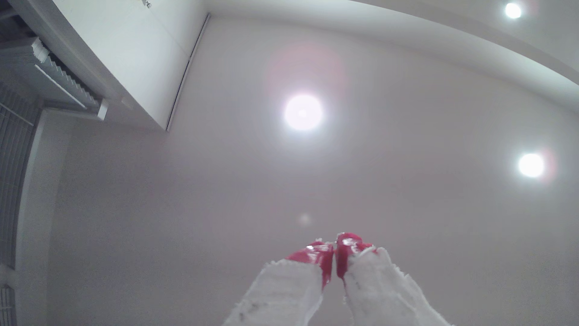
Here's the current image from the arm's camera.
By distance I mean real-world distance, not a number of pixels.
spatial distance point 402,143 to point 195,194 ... 58.6 cm
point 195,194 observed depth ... 97.2 cm
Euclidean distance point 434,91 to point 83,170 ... 112.2 cm
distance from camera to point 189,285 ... 92.4 cm
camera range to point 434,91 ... 104.6 cm
